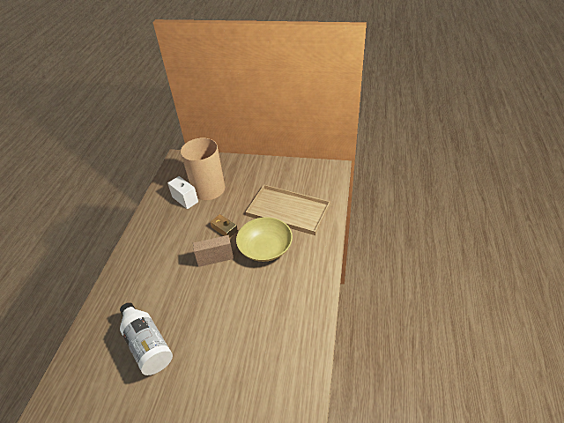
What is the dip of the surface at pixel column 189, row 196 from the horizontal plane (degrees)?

89°

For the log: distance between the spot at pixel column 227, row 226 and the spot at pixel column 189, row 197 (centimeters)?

15.9 cm

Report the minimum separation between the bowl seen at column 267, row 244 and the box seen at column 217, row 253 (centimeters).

1.5 cm

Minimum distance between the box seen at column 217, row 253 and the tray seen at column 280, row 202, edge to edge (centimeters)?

12.3 cm

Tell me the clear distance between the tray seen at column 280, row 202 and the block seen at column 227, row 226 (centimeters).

5.4 cm

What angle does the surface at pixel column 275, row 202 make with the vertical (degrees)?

90°

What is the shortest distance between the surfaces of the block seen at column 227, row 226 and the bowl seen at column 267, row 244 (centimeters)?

3.0 cm

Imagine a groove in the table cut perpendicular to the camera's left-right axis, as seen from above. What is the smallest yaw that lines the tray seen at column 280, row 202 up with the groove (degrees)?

63°

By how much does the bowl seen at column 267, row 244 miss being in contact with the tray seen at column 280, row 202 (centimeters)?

2.1 cm

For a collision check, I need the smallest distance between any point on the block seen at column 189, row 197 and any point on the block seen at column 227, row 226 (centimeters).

10.5 cm

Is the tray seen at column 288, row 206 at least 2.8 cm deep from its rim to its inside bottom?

No

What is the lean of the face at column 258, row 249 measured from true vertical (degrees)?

89°

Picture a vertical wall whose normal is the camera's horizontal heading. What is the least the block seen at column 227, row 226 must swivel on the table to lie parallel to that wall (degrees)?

41°

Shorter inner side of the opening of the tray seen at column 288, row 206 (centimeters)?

11.4 cm

